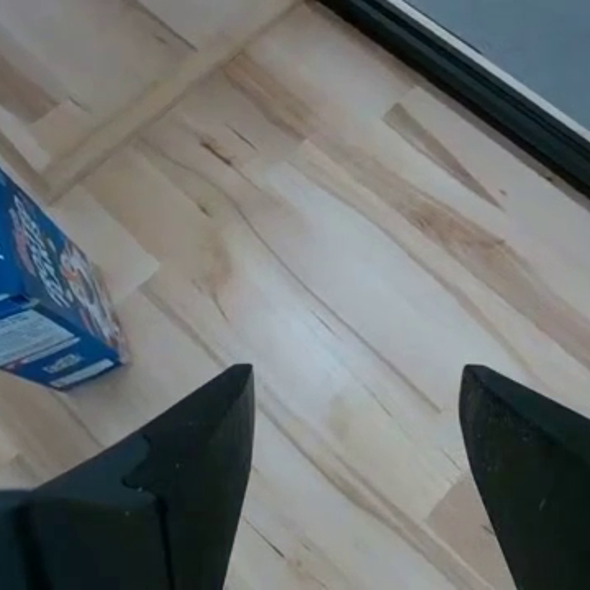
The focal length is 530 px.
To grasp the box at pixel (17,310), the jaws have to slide left.
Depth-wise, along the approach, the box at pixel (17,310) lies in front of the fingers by 9 cm.
